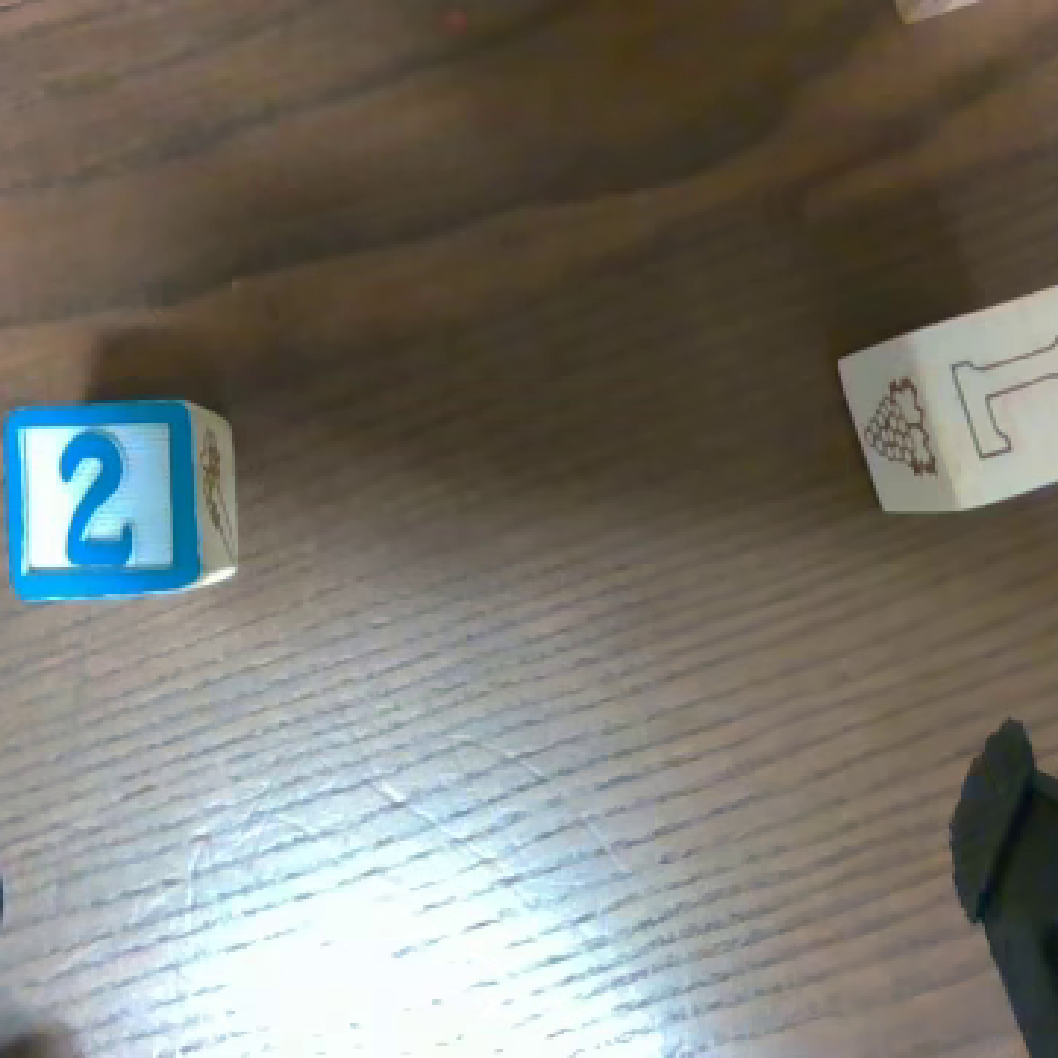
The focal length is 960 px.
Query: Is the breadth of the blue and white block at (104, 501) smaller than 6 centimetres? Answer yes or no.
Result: Yes.
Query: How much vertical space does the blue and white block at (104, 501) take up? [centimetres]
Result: It stands 3.1 centimetres high.
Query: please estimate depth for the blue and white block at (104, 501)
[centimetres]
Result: Estimated at 14.8 centimetres.
